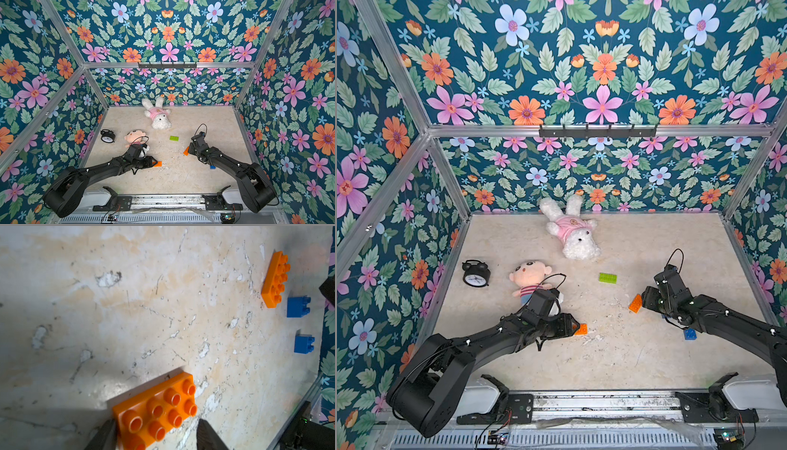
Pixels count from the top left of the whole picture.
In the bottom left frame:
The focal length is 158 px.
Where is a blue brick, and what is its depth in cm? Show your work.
Location: (297, 306)
Edge pixels: (298, 297), (298, 317)
Span in pixels = 317 - 297 = 20 px
Physical span: about 3.2 cm
Depth = focal length * physical span / span in pixels = 158 * 3.2 / 20 = 25.3 cm
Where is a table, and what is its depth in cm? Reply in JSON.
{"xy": [62, 294], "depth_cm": 7.7}
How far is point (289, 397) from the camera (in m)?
0.331
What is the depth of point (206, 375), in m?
0.151
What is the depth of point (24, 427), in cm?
7.3
